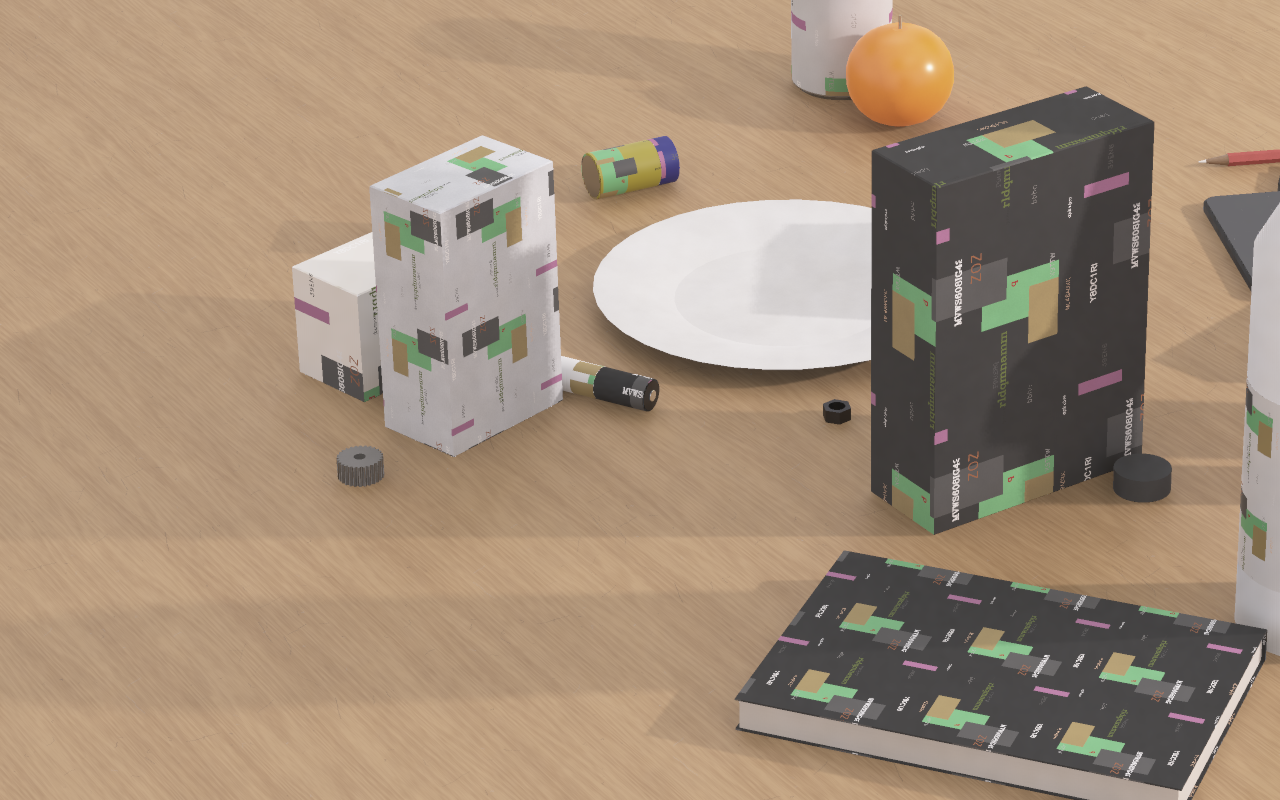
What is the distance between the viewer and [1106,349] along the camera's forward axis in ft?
7.561

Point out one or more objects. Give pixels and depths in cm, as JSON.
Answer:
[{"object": "book", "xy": [1004, 682], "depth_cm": 210.5}]

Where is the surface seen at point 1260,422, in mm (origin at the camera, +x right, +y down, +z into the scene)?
(336, 12, 2109)

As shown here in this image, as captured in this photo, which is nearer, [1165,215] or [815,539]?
[815,539]

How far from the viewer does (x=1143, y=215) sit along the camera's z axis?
227.8 cm

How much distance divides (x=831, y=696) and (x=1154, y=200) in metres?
0.704

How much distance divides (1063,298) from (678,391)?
295 mm

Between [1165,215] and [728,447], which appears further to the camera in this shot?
[1165,215]

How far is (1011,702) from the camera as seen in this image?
6.849 ft

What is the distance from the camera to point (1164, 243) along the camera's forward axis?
2624 mm

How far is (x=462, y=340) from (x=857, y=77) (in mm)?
531

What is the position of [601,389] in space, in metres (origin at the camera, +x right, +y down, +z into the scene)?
(-0.024, -0.007, 2.434)

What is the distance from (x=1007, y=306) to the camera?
224.6cm

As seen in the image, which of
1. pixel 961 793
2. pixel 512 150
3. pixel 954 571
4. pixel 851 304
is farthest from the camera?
pixel 851 304

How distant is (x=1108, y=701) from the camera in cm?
208.6

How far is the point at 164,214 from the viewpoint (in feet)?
8.885

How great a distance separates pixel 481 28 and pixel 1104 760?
112.6 centimetres

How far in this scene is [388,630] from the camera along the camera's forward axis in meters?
2.209
